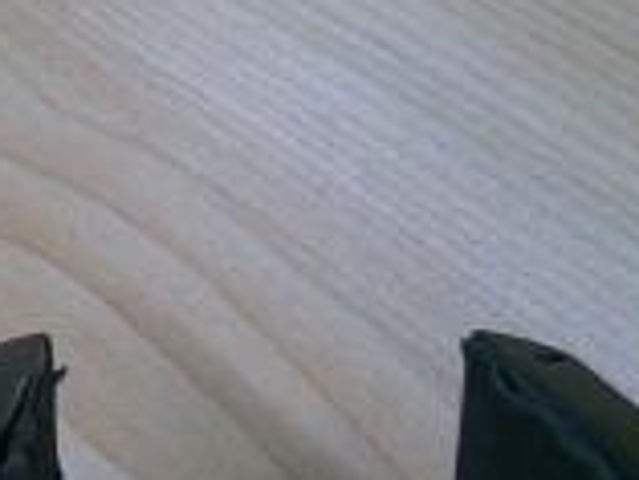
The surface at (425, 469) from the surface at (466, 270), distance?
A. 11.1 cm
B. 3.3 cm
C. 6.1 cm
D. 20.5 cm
B
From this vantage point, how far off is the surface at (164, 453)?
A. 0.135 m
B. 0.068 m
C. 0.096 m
A
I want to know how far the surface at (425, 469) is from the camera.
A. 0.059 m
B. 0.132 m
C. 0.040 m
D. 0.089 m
B
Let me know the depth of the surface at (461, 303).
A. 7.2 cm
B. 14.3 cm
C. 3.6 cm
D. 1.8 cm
B
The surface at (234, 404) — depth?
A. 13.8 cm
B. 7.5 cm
A
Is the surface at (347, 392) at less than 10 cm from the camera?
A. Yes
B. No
B
